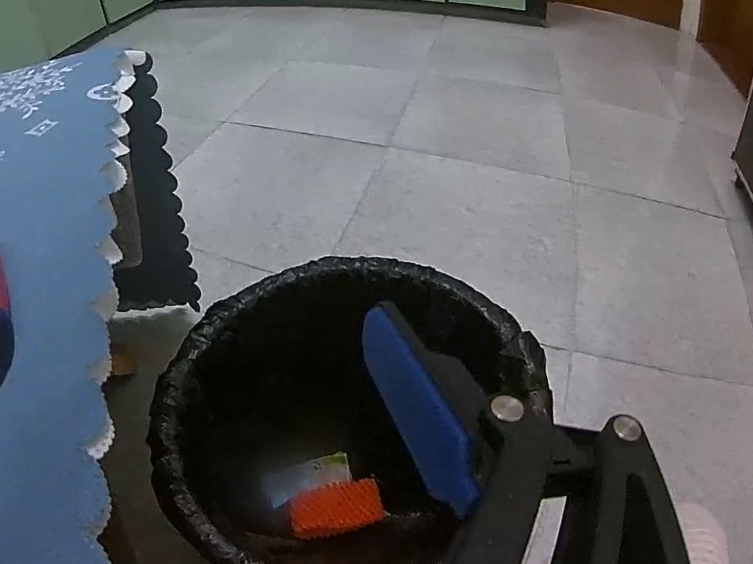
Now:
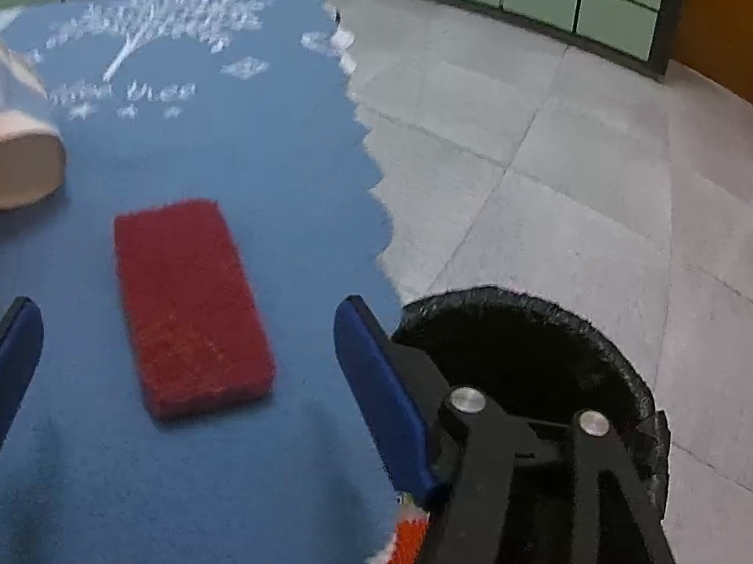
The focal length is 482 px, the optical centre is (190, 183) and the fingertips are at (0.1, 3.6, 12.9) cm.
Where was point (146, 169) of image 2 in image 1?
out of view
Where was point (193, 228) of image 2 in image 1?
out of view
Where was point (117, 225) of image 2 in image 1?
out of view
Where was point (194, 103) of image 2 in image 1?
[2, 164]
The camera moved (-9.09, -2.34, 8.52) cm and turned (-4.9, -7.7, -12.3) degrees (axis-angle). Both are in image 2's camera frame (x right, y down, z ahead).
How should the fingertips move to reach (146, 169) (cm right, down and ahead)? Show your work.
In image 1: out of view, so can't triangulate
Depth ≈ 23.4 cm
Right of the camera = (x - centre x) · depth / focal length = (146 - 190) · 23.4 / 482 = -2.1 cm
Down from the camera = (y - centre y) · depth / focal length = (169 - 183) · 23.4 / 482 = -0.7 cm
From the fingertips = (right, down, depth) - fingertips = (-2.1, -0.7, 23.4) - (0.1, 3.6, 12.9) = (-2.2, -4.3, 10.5) cm
Between the fingers? no
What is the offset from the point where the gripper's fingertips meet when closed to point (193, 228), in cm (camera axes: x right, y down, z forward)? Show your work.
In image 1: out of view, so can't triangulate
Depth ≈ 17.6 cm
Right of the camera = (x - centre x) · depth / focal length = (193 - 190) · 17.6 / 482 = 0.1 cm
Down from the camera = (y - centre y) · depth / focal length = (228 - 183) · 17.6 / 482 = 1.6 cm
From the fingertips = (right, down, depth) - fingertips = (0.1, 1.6, 17.6) - (0.1, 3.6, 12.9) = (0.0, -2.0, 4.7) cm
Between the fingers? no
